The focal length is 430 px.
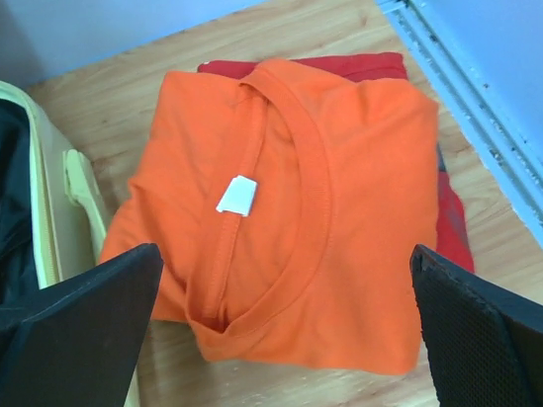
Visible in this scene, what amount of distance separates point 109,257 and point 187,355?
111 mm

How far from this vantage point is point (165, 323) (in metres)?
0.372

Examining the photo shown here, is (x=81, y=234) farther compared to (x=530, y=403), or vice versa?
(x=81, y=234)

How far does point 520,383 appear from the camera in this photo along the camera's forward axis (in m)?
0.072

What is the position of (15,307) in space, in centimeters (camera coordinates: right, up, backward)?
(-5.5, -2.2, -9.4)

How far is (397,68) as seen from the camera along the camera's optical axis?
364mm

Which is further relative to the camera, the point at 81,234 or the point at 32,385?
the point at 81,234

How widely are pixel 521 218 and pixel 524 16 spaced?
7.27 inches

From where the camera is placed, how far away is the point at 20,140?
41.5 centimetres

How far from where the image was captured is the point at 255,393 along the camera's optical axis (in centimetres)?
33.6

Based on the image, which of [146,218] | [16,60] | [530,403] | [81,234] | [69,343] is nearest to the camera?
[530,403]

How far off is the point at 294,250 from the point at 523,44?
303mm

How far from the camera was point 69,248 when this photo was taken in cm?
31.0

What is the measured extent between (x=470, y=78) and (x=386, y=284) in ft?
0.978

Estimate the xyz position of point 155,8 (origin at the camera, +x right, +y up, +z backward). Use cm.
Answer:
(-13.1, 22.3, -49.0)

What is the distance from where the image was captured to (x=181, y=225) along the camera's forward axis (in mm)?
309

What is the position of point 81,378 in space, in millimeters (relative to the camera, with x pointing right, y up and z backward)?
(-44, -40, -101)

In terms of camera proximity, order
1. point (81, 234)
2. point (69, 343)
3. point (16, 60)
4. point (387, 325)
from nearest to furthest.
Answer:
point (69, 343) → point (387, 325) → point (81, 234) → point (16, 60)

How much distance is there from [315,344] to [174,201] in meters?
0.145

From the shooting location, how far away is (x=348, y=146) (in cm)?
29.7

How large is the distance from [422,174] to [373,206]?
4.4cm

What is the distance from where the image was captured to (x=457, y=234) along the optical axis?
335 millimetres

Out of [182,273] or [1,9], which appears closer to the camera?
[182,273]
